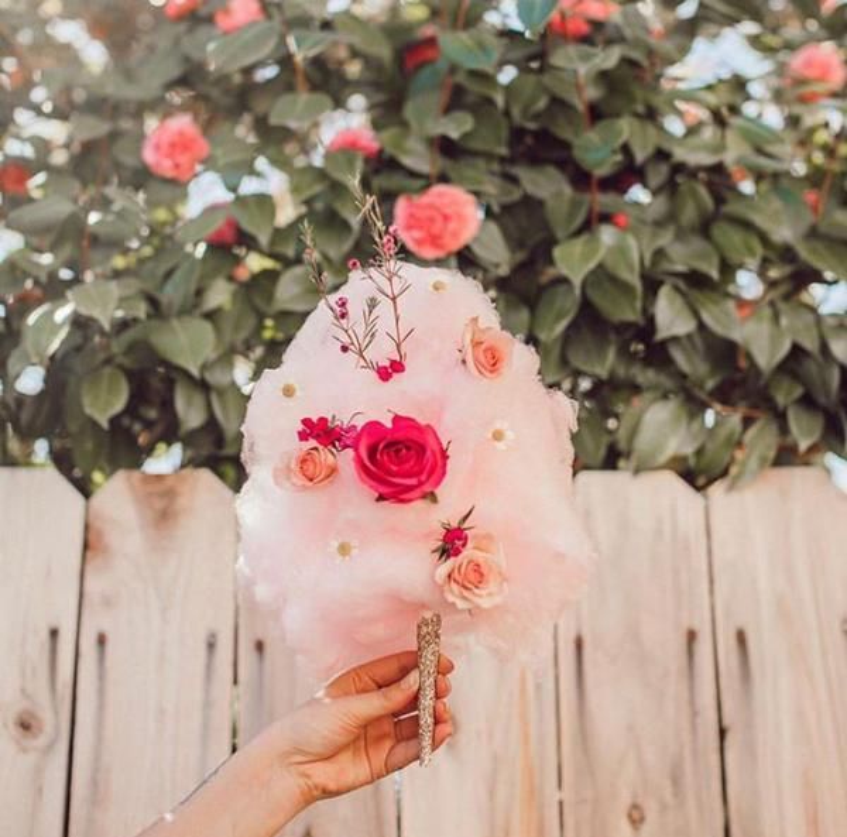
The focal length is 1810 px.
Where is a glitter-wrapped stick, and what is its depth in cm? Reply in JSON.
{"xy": [427, 681], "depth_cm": 129.1}
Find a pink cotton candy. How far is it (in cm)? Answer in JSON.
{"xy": [388, 545], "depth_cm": 125.4}
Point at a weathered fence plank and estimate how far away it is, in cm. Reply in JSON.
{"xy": [641, 668], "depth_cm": 169.7}
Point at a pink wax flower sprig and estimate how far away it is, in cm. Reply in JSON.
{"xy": [383, 288], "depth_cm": 133.7}
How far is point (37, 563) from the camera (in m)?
1.706
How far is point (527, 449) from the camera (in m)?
1.279
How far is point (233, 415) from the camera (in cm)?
179.1
